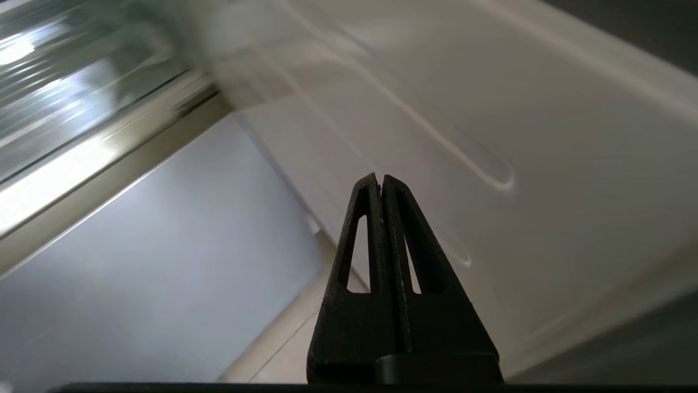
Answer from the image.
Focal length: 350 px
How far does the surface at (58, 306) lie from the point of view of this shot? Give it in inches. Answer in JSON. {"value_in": 20.0}
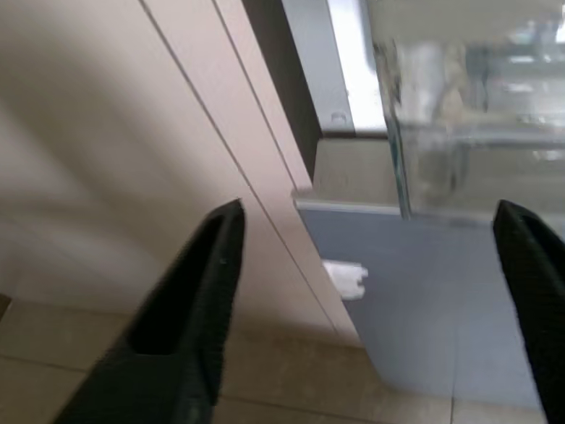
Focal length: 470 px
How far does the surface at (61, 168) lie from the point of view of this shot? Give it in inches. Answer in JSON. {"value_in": 21.0}
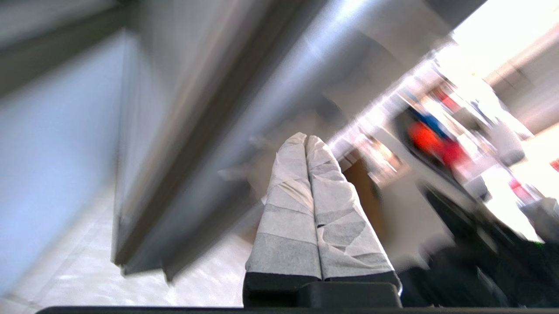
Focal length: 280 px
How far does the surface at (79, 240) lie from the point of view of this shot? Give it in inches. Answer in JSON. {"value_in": 37.6}
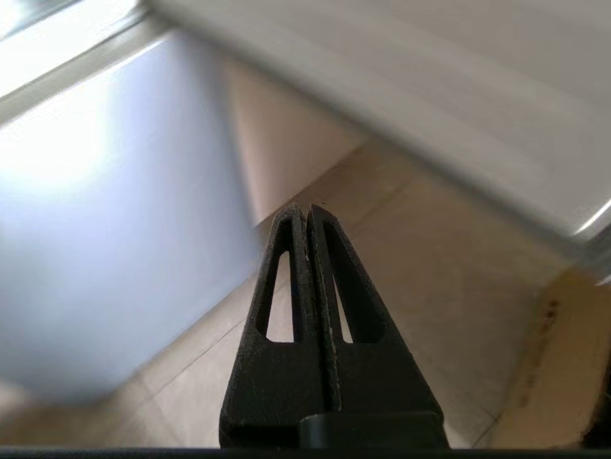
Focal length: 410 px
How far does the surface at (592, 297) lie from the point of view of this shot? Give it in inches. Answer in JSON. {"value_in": 34.5}
